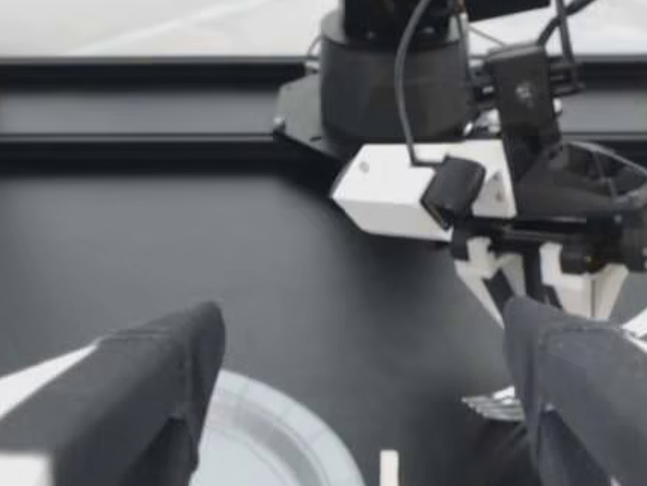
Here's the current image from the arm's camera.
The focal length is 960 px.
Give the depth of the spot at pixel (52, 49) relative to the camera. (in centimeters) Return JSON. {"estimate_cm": 110.5}
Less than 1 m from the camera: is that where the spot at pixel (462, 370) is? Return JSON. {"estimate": true}
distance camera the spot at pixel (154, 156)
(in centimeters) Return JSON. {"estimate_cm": 81.6}
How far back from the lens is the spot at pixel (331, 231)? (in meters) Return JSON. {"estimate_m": 0.705}
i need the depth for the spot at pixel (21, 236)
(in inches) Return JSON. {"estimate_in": 28.4}
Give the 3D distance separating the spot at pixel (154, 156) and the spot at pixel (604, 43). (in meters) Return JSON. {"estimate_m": 0.516}
